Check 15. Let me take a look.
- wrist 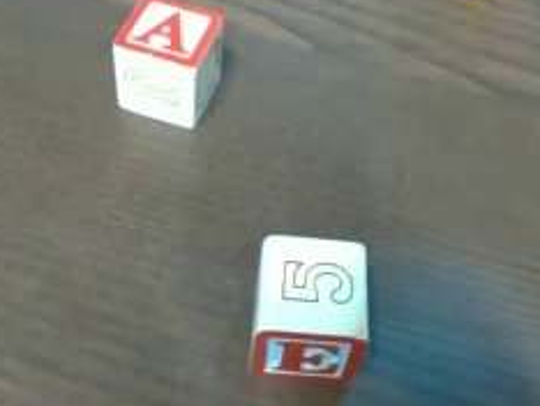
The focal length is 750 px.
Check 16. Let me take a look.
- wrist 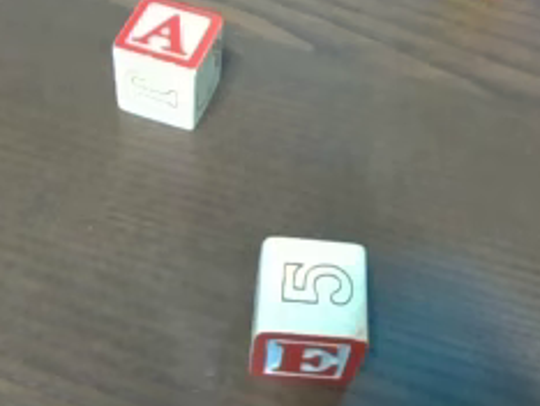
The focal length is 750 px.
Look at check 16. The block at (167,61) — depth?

24.7 centimetres

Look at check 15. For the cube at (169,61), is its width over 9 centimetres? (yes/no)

no

